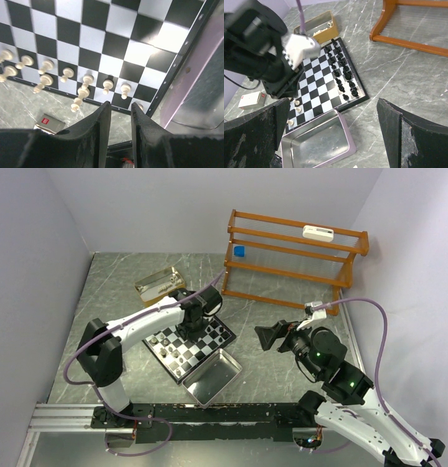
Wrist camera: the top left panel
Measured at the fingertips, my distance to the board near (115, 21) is 3.9 inches.
